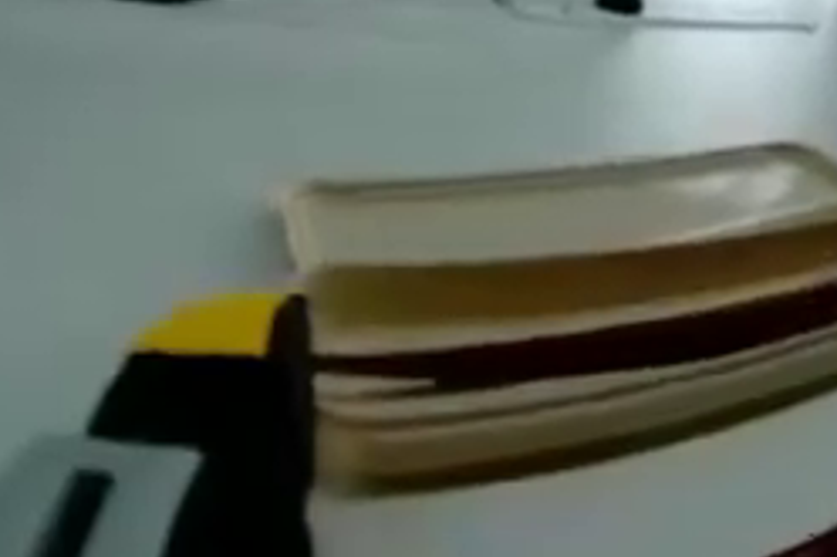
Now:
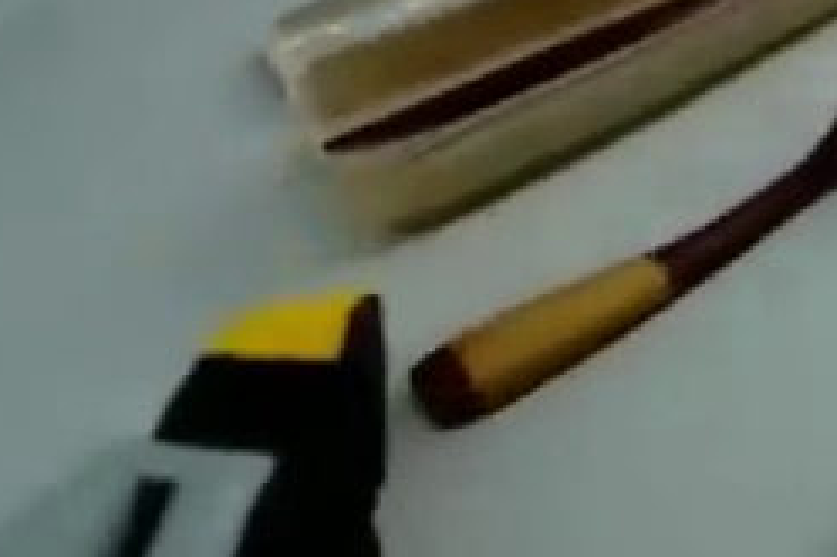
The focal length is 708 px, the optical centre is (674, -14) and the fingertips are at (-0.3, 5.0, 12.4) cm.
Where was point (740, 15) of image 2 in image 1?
[801, 349]
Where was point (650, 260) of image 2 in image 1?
out of view
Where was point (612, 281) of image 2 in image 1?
out of view
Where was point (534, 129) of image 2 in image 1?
[545, 425]
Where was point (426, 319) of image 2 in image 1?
out of view
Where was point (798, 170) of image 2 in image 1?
[820, 538]
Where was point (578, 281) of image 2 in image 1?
out of view
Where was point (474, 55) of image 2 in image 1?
[504, 312]
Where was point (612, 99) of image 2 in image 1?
[639, 411]
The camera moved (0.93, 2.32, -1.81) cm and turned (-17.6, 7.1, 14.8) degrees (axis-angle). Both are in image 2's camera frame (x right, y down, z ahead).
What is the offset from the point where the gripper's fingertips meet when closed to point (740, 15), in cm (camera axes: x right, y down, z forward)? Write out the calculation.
In image 1: (801, 349)
Lens distortion: too large to triangulate
Depth by eye ≈ 21.0 cm
Right of the camera = (x - centre x) * depth / focal length = (740 - 674) * 21.0 / 708 = 2.0 cm
Down from the camera = (y - centre y) * depth / focal length = (15 - (-14)) * 21.0 / 708 = 0.9 cm
Offset = (right, down, depth) - fingertips = (2.0, 0.9, 21.0) - (-0.3, 5.0, 12.4) = (2.3, -4.1, 8.6) cm
Would closing now pinch that exact spot? no
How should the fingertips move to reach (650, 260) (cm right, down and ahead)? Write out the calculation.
In image 1: out of view, so can't triangulate
Depth by eye ≈ 14.1 cm
Right of the camera ≈ -0.5 cm
Down from the camera ≈ 5.8 cm
Offset = (right, down, depth) - fingertips = (-0.5, 5.8, 14.1) - (-0.3, 5.0, 12.4) = (-0.2, 0.8, 1.7) cm
Would closing now pinch that exact spot? no
